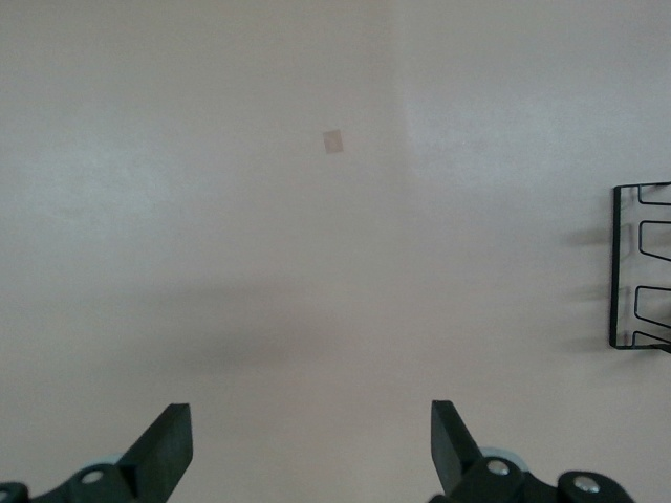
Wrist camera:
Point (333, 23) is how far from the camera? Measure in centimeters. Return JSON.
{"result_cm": 53.3}
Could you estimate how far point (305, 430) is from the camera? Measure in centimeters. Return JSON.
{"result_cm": 60.1}
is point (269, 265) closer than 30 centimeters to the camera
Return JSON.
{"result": false}
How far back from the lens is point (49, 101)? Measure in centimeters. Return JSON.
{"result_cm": 56.2}
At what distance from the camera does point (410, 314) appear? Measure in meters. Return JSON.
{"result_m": 0.574}
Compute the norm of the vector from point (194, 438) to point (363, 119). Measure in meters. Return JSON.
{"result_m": 0.528}
